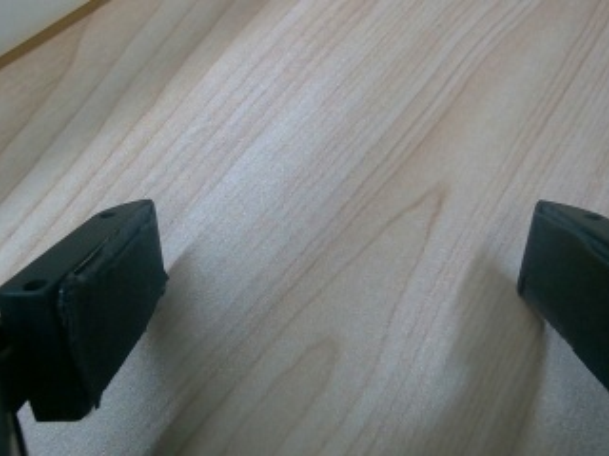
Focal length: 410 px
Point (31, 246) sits 0.102m from the camera.
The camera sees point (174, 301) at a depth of 0.096m.
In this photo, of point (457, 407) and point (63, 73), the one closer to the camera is point (457, 407).
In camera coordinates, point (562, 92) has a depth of 0.122m.
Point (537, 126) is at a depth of 0.116m.
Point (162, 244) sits 0.103m from the camera.
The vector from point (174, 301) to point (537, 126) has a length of 0.109m.
